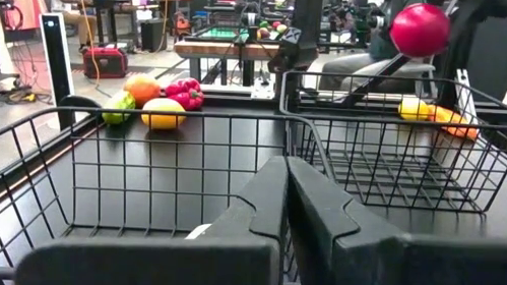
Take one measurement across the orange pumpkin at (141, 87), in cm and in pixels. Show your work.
True span ≈ 6.2 cm
Edge pixels: (131, 93), (156, 80)
Apparent span = √((156 − 131)² + (93 − 80)²) = 28 px
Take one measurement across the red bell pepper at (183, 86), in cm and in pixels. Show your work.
True span ≈ 7.6 cm
Edge pixels: (165, 90), (198, 83)
Apparent span = √((198 − 165)² + (90 − 83)²) = 34 px
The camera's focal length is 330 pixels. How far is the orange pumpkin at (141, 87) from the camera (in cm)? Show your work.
Distance from the camera = focal length × true span / apparent span = 330 × 6.2 / 28 = 73.1 cm
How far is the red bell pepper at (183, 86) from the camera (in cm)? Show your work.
Distance from the camera = focal length × true span / apparent span = 330 × 7.6 / 34 = 73.8 cm
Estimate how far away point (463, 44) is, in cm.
69.9
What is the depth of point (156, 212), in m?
0.381
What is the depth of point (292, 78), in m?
0.728
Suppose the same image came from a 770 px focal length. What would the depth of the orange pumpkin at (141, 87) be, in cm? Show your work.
Distance from the camera = focal length × true span / apparent span = 770 × 6.2 / 28 = 170.5 cm
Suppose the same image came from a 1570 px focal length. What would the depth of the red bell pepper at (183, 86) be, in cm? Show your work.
Distance from the camera = focal length × true span / apparent span = 1570 × 7.6 / 34 = 350.9 cm
